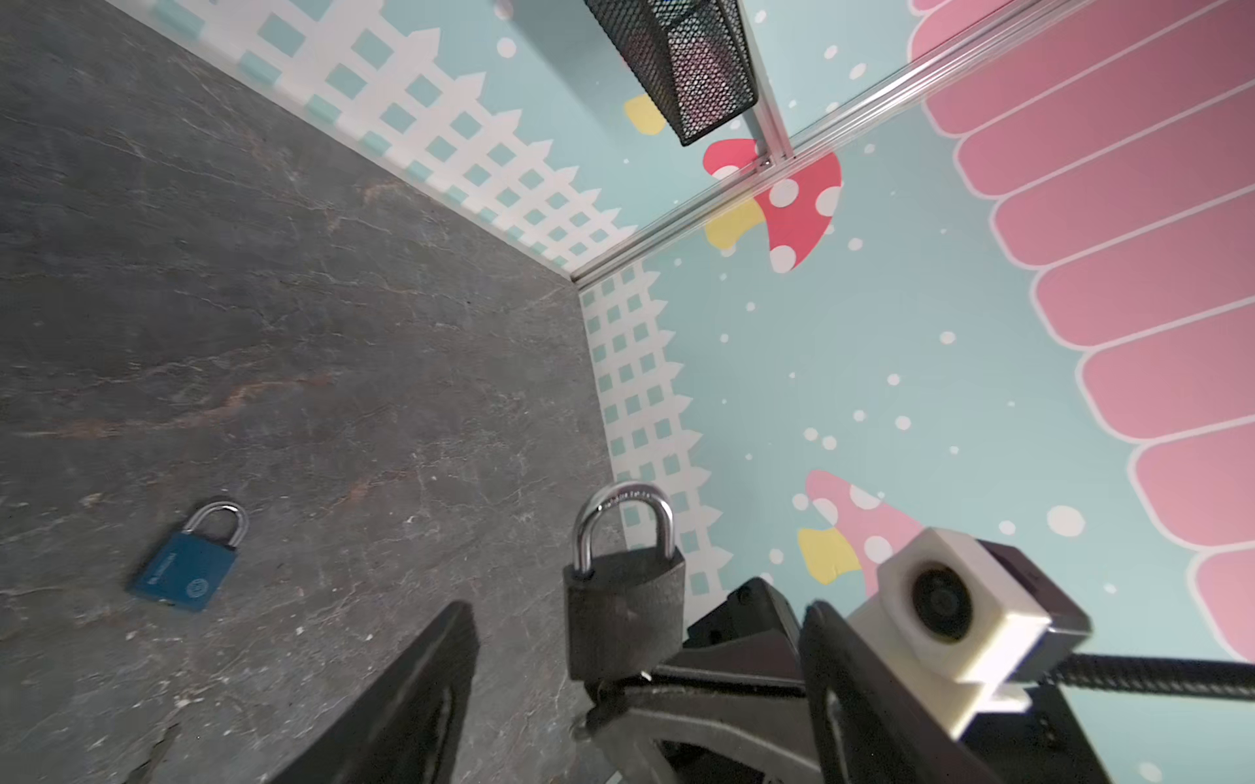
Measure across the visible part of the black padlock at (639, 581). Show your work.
True span ≈ 3.2 cm
Edge pixels: (563, 585), (685, 580)
Span in pixels = √((685 - 563)² + (585 - 580)²) = 122 px
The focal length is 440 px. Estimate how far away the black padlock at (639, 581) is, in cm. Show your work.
Distance = focal length × true span / span in pixels = 440 × 3.2 / 122 = 11.5 cm
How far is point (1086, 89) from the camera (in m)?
0.553
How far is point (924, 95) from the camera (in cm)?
65.1
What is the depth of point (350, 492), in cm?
38.3
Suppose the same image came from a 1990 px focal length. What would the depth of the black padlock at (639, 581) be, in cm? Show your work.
Distance = focal length × true span / span in pixels = 1990 × 3.2 / 122 = 52.2 cm
